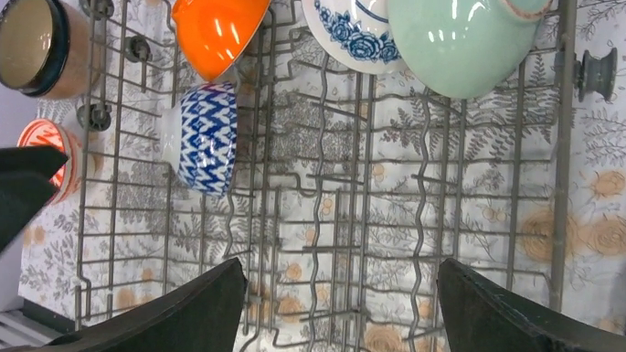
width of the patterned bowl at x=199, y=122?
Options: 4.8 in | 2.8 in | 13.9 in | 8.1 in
2.8 in

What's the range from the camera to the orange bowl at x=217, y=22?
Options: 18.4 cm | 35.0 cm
35.0 cm

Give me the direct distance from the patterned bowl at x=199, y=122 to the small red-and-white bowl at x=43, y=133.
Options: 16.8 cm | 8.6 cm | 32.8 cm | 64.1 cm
32.8 cm

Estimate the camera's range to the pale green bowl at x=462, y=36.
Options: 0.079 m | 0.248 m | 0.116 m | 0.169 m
0.248 m

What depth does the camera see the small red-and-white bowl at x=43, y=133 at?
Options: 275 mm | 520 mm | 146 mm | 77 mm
520 mm

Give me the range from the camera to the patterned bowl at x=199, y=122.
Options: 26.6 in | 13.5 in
13.5 in

